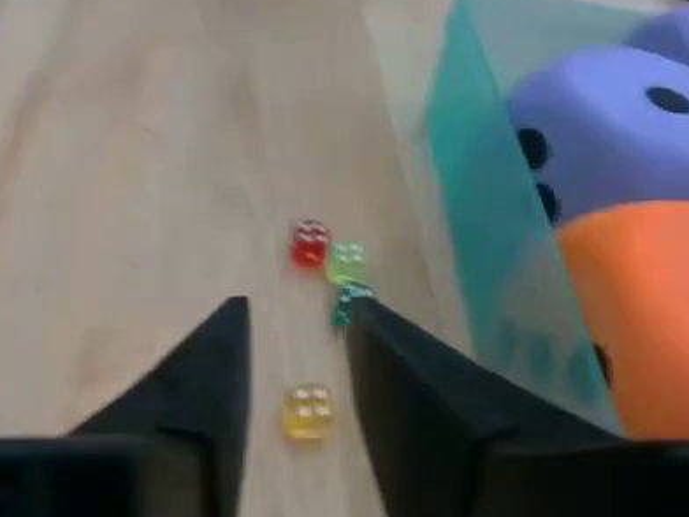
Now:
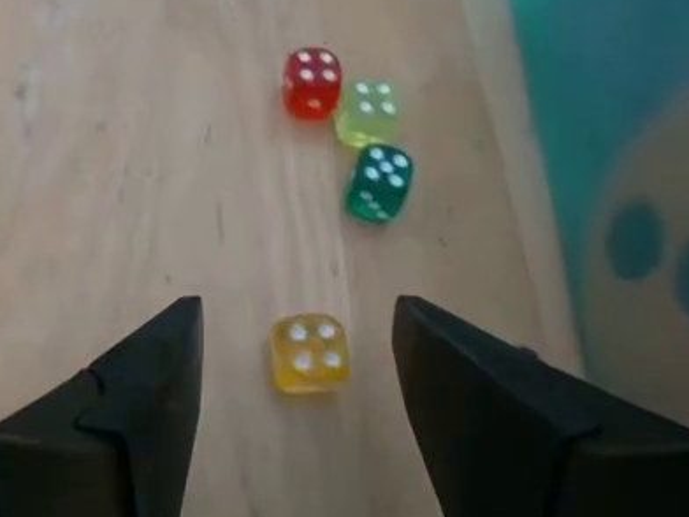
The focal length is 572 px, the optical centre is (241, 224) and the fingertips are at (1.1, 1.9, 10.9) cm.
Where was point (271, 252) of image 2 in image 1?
[282, 346]
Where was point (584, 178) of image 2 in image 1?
[486, 307]
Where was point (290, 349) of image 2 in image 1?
[296, 404]
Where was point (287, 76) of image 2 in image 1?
[293, 238]
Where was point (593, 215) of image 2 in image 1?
[487, 333]
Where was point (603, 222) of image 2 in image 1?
[492, 337]
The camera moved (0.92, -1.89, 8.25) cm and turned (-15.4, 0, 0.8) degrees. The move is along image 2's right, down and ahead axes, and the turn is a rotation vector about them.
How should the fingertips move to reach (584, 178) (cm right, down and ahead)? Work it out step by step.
Same point in image 1: (486, 307)
Lens distortion: small
Without the rotation = (486, 307) rotated by (15.4, 0, -0.8) degrees = (486, 149)
Shift in x = 486 - 584 = -98 px
Pixels from centre = 486 - 241 = 245 px
Depth = (focal length * move right - pixels from centre * move ahead) / shift = (572 * 0.92 - 245 * 8.25) / (-98) = (526.24 - 2021.25) / (-98) = -1495.01 / (-98) = 15.3 cm
Right of the camera = (x - centre x) * depth / focal length = (584 - 241) * 15.3 / 572 = 9.2 cm
Down from the camera = (y - centre y) * depth / focal length = (178 - 224) * 15.3 / 572 = -1.2 cm
From the fingertips = (right, down, depth) - fingertips = (9.2, -1.2, 15.3) - (1.1, 1.9, 10.9) = (8.1, -3.1, 4.4) cm
Between the fingers? no
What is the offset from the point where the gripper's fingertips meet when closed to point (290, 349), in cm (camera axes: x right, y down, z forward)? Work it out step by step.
Same point in image 1: (296, 404)
Lens distortion: small
Without the rotation = (296, 404) rotated by (15.4, 0, -0.8) degrees = (295, 244)
Shift in y = 244 - 349 = -105 px
Pixels from centre = 244 - 224 = 20 px
Depth = (focal length * move down - pixels from centre * move ahead) / shift = (572 * (-1.89) - 20 * 8.25) / (-105) = (-1081.08 - 165) / (-105) = -1246.08 / (-105) = 11.9 cm
Right of the camera = (x - centre x) * depth / focal length = (290 - 241) * 11.9 / 572 = 1.0 cm
Down from the camera = (y - centre y) * depth / focal length = (349 - 224) * 11.9 / 572 = 2.6 cm
From the fingertips = (right, down, depth) - fingertips = (1.0, 2.6, 11.9) - (1.1, 1.9, 10.9) = (-0.1, 0.7, 1.0) cm
Between the fingers? maybe
